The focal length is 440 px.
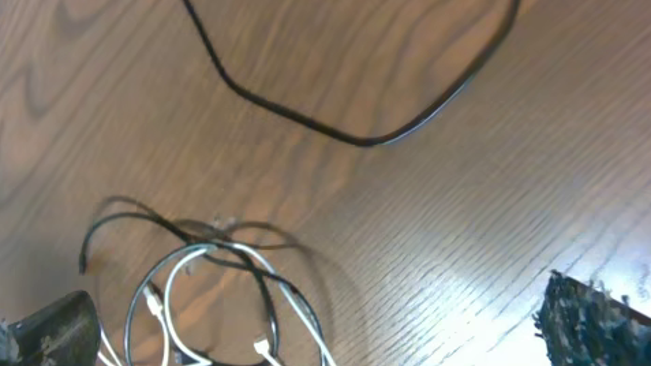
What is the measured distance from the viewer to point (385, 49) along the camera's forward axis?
29.7 centimetres

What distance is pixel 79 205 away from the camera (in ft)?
1.401

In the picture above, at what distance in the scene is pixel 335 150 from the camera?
326mm

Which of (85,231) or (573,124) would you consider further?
(85,231)

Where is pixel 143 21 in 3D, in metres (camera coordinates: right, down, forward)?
(-0.149, -0.133, 0.352)

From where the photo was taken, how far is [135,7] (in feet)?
1.153

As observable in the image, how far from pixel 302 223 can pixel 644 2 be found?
25.6 cm

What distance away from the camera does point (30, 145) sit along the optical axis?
43.0cm

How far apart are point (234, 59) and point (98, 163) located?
6.94 inches

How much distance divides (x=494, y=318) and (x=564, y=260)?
6.3 centimetres

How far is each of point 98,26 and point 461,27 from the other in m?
0.297

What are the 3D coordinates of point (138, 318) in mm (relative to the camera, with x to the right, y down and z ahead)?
(-188, 136, 438)

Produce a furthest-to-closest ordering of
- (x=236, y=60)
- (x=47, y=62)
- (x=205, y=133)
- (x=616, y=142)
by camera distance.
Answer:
(x=47, y=62) → (x=205, y=133) → (x=236, y=60) → (x=616, y=142)

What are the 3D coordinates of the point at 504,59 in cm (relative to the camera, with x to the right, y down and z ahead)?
(11.0, -7.6, 27.5)

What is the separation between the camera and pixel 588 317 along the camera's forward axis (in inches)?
3.31

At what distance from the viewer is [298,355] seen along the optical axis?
0.384 meters

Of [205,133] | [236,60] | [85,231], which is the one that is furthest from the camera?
[85,231]

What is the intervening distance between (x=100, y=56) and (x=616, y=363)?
412 millimetres

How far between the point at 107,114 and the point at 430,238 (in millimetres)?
297

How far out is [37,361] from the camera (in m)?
0.074

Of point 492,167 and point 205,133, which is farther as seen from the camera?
point 205,133

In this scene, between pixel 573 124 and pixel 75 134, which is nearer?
pixel 573 124

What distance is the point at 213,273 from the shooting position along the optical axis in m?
0.392
